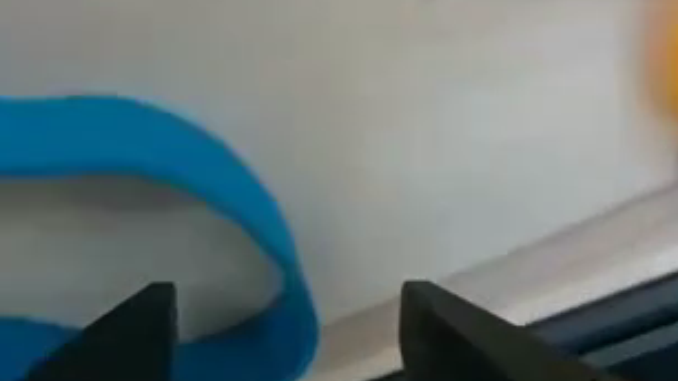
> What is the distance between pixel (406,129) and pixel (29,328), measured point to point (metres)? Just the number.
0.066
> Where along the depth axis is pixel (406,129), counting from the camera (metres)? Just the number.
0.105
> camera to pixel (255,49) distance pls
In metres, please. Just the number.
0.092
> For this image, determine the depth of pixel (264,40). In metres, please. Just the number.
0.092
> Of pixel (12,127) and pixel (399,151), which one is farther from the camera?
pixel (399,151)
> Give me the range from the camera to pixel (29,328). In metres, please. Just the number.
0.107
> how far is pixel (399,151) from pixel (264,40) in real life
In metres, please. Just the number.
0.027
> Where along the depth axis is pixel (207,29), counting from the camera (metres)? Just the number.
0.089
